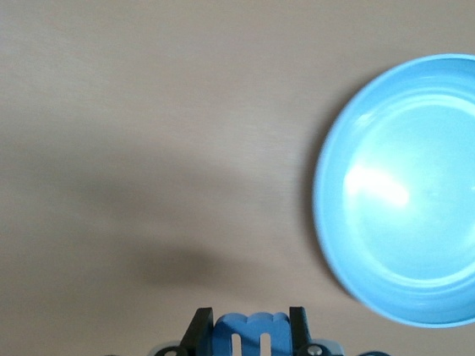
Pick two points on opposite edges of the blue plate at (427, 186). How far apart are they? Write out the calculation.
Physical size ≈ 19.3 cm
Opposite edges: (427, 57), (427, 326)
Size in the image = 326 - 57 = 269 px
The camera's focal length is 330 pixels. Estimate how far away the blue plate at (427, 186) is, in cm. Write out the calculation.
Depth = focal length · physical size / size in the image = 330 · 19.3 / 269 = 23.7 cm
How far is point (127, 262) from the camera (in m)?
0.238
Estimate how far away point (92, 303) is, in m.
0.238
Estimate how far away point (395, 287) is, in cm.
24.9
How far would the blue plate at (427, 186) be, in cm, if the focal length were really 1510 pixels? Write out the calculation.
Depth = focal length · physical size / size in the image = 1510 · 19.3 / 269 = 108.3 cm
